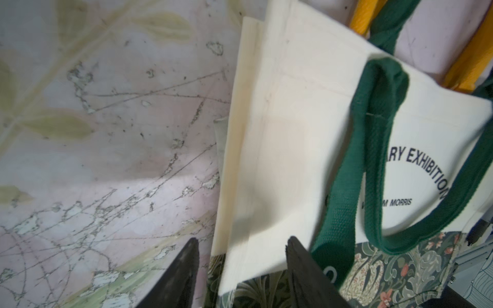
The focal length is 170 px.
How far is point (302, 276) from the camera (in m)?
0.07
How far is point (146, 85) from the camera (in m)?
0.10
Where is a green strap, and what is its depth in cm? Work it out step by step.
Position in the image: (387, 23)
Opposite edges: (378, 13), (402, 26)
Size in the image = sqrt((402 - 378)^2 + (26 - 13)^2) = 27 px
Real size ≈ 1.6 cm
Distance from the camera = focal length * real size / size in the image = 170 * 1.6 / 27 = 10.1 cm
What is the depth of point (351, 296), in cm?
18.6
